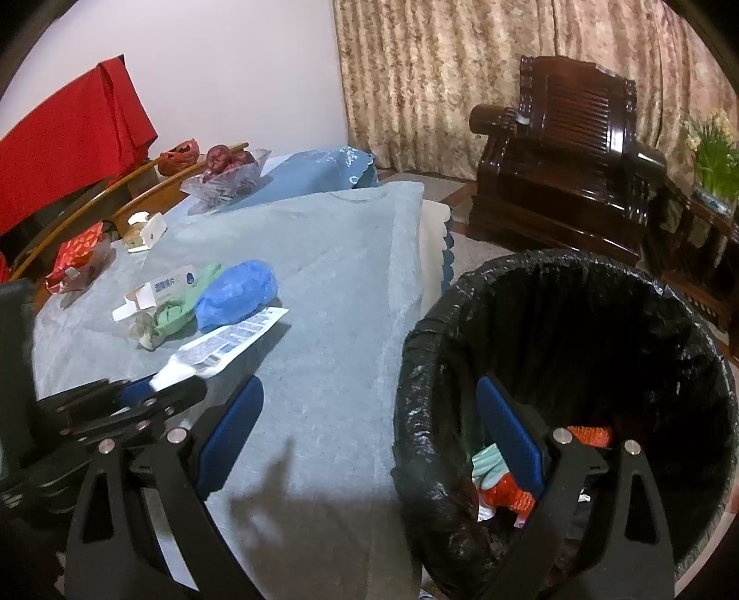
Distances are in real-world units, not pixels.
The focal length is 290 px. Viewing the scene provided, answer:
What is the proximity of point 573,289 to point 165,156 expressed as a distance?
163.5cm

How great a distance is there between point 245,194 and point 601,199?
1180 millimetres

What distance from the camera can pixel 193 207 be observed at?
0.69m

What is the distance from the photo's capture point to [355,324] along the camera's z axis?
0.24m

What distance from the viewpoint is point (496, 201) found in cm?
105.8

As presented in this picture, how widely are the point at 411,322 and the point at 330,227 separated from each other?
0.734 ft

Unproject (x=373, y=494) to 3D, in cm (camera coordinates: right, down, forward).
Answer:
(0.2, 10.9, 13.5)

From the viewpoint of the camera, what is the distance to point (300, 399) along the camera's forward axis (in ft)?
0.65

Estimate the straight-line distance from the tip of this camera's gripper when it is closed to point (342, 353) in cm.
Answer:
9.7

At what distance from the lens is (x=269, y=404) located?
199mm

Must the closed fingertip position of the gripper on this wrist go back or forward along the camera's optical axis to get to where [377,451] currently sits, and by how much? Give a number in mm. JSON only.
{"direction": "forward", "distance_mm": 24}

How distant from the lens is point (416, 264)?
280 millimetres

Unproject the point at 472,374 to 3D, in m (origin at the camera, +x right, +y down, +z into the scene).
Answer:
(0.092, 0.064, 0.238)

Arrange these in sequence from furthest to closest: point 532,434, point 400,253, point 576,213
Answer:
1. point 576,213
2. point 400,253
3. point 532,434

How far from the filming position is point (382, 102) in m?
1.84

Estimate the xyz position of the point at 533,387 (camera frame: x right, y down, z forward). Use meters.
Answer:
(0.213, 0.111, 0.315)

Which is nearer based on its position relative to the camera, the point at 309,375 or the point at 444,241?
the point at 309,375

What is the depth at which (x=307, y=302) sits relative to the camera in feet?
0.93

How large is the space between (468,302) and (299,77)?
2313 mm

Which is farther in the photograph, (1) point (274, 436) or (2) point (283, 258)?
(2) point (283, 258)

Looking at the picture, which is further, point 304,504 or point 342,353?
point 342,353

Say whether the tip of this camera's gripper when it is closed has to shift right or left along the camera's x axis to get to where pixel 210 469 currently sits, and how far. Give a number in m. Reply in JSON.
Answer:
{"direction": "left", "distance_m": 0.047}

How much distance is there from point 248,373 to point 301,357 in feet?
0.17

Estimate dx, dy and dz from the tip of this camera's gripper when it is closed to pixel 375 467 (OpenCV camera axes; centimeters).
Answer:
(0.2, 6.0, 1.7)

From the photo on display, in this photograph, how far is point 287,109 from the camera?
1703 millimetres

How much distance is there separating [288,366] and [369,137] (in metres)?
2.41

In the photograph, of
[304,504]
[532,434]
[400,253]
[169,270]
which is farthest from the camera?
[169,270]
